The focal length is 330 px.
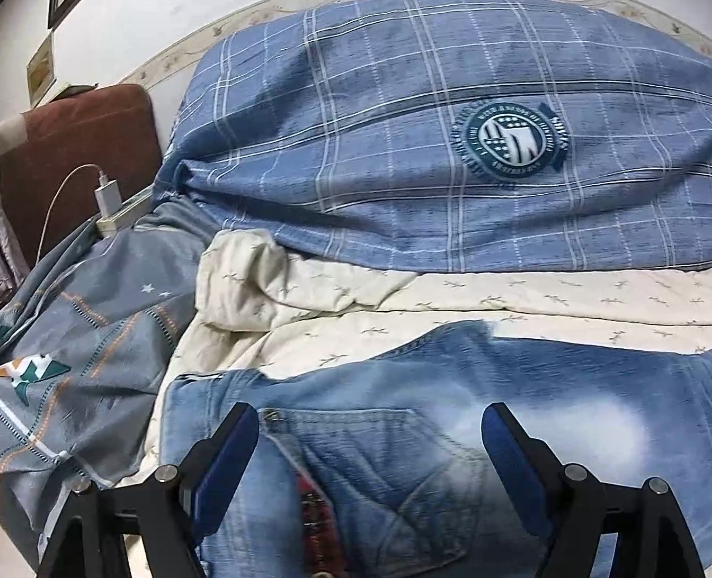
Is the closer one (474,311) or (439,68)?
(474,311)

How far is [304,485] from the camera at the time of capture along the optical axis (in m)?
0.149

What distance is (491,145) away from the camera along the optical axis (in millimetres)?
349

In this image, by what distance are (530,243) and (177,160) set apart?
52.6 centimetres

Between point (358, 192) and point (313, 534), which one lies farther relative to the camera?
point (358, 192)

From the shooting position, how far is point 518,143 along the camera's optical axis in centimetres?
34.1

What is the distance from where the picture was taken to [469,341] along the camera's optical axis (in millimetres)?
237

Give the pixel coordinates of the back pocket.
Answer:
(380, 474)

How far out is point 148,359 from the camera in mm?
266

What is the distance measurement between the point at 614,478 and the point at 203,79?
716 millimetres

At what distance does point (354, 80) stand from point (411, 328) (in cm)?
35.1

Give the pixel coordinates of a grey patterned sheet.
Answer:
(68, 368)

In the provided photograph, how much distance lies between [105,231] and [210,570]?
52.4 cm

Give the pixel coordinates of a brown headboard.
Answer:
(89, 141)

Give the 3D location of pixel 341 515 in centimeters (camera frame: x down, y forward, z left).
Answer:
(11.5, 13.7, 0.8)

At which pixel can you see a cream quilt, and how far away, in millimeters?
(475, 299), 325 millimeters

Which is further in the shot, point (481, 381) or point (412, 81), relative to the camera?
point (412, 81)

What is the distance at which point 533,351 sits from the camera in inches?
8.29

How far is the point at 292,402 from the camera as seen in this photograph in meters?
0.199

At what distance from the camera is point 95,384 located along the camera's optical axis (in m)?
0.223

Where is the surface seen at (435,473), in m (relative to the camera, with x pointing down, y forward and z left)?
(0.107, 0.163, -0.046)

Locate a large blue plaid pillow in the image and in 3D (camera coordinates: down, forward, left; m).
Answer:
(449, 141), at (-0.190, 0.370, -0.115)
